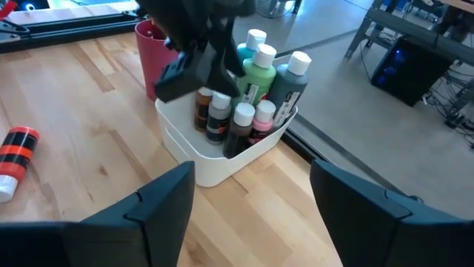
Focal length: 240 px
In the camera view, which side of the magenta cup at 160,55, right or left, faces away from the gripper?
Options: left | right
left

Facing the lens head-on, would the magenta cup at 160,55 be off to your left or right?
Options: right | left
right

